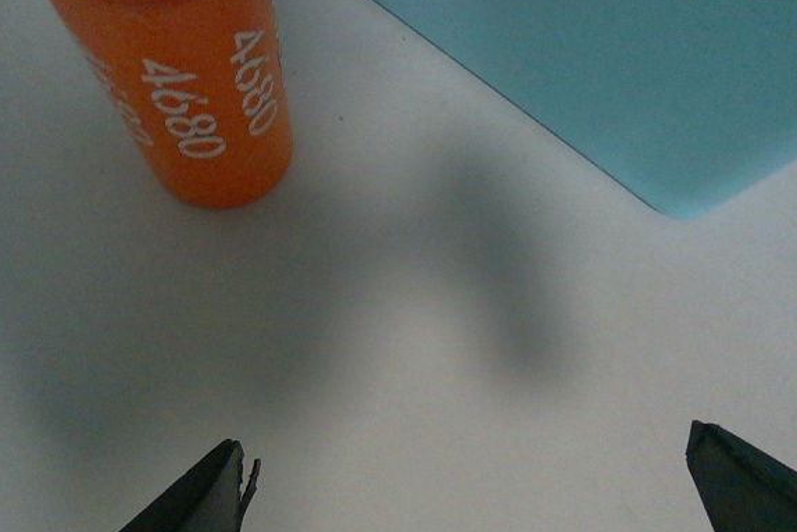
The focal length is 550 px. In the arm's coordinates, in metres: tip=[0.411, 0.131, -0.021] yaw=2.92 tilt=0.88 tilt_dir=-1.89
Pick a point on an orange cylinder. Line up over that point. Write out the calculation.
Orange cylinder: at (183, 57)
Where the gripper would land: (398, 474)
Gap right in the picture ≈ -0.055 m
Gap up in the picture ≈ 0.077 m
Picture right, in the arm's axes = (cos(yaw), sin(yaw)) = (cos(2.92), sin(2.92)) = (-0.976, 0.220)
Picture up, in the arm's axes = (-sin(yaw), cos(yaw)) = (-0.220, -0.976)
Move = gap right × picture right + gap up × picture up = -0.055 × (-0.976, 0.220) + 0.077 × (-0.220, -0.976) = (0.037, -0.087) m
New position = tip + move = (0.411, 0.131) + (0.037, -0.087) = (0.448, 0.044) m
Distance to move = √(0.037² + (-0.087)²) = 0.095 m
Lined up before moving (within 0.02 m)? 0.095 ≥ 0.02, so no
